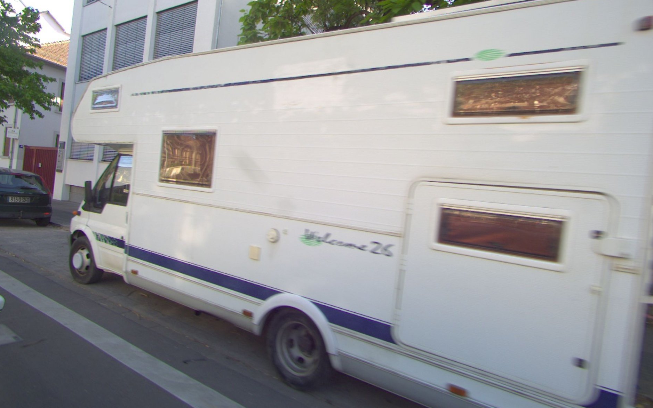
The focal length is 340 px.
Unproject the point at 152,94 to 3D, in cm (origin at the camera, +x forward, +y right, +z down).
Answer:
(387, -194, -118)

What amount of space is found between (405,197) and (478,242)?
54cm

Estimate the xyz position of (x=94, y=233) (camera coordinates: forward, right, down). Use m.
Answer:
(4.71, -3.20, 0.39)

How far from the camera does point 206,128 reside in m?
3.46

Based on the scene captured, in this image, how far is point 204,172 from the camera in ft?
11.4

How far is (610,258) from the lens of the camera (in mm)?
1790

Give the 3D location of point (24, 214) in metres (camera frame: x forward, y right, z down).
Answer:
(8.71, -7.68, 0.26)

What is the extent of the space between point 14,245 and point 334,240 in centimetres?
782

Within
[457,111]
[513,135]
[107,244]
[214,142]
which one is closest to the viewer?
[513,135]

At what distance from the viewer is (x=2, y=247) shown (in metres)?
6.65

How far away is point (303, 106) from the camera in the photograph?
2846 mm

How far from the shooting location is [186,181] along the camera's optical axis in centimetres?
361

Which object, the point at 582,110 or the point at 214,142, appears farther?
the point at 214,142

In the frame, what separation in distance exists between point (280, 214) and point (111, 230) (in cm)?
294

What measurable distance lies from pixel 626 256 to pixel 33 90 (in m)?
16.7

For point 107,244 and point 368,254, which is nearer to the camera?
point 368,254

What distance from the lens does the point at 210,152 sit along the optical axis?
341cm

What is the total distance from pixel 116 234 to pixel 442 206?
13.6 ft

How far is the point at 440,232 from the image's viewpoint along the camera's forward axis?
2.24m

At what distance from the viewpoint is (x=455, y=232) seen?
2.23m

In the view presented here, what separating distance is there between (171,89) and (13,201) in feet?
24.7

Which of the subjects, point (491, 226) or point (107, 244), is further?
point (107, 244)

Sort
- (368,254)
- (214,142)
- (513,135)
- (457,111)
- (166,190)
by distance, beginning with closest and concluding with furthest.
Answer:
(513,135)
(457,111)
(368,254)
(214,142)
(166,190)
